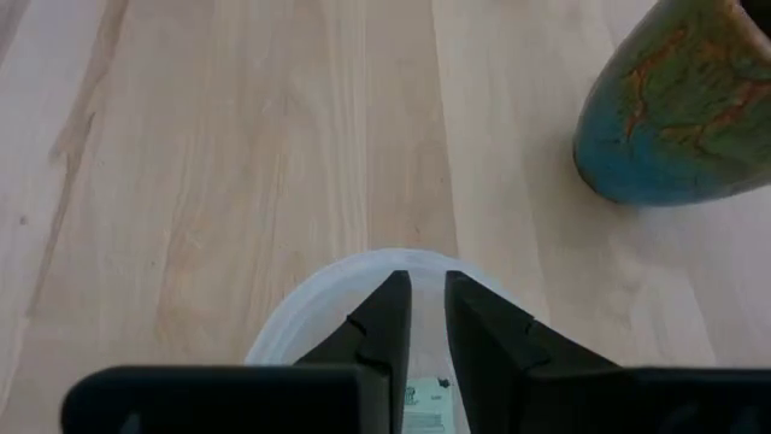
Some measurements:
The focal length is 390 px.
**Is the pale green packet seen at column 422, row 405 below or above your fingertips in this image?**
below

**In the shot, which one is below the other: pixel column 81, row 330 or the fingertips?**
pixel column 81, row 330

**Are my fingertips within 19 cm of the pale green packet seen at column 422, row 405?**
yes

